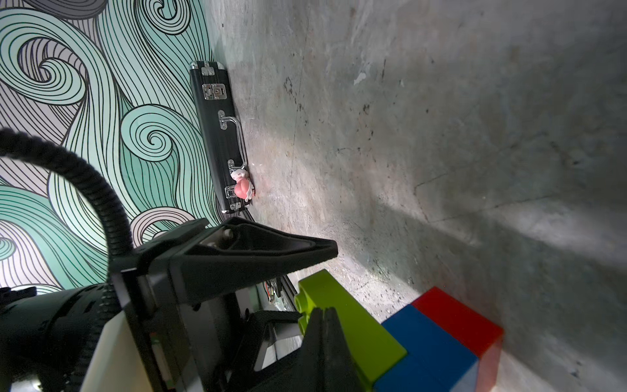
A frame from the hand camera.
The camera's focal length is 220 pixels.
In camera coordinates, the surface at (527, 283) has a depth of 7.9 cm.
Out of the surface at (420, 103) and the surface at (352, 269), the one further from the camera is the surface at (352, 269).
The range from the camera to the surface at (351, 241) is 17.0 cm.
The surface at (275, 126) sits 26.8 cm from the camera.
